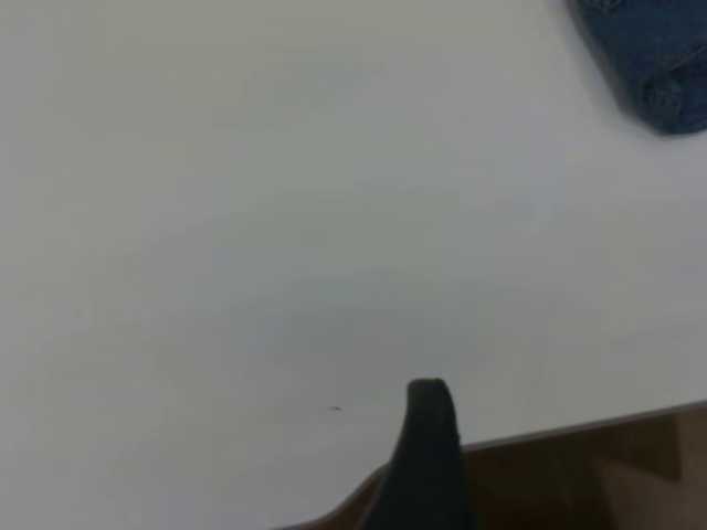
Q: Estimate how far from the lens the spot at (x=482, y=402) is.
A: 15.0 inches
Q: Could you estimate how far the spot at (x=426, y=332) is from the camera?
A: 15.9 inches
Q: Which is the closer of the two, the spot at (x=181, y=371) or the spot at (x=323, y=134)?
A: the spot at (x=181, y=371)
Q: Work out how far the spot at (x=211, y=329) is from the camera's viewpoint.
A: 16.2 inches
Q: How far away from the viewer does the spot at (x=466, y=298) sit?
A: 16.3 inches
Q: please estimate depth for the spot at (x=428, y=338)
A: 15.9 inches
